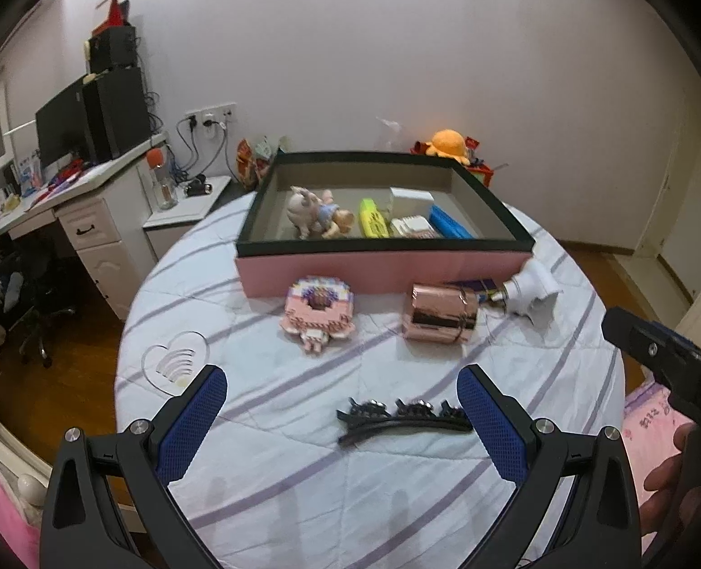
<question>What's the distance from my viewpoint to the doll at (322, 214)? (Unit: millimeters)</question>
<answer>286 millimeters.</answer>
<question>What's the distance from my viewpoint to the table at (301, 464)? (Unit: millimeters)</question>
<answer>143 millimeters.</answer>
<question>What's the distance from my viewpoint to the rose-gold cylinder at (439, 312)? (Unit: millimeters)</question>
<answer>196 millimeters.</answer>
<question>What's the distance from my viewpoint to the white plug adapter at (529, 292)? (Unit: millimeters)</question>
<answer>217 millimeters.</answer>
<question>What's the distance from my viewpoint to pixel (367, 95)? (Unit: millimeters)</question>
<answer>973 millimeters.</answer>
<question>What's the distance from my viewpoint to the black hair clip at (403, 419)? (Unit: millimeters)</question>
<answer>163 millimeters.</answer>
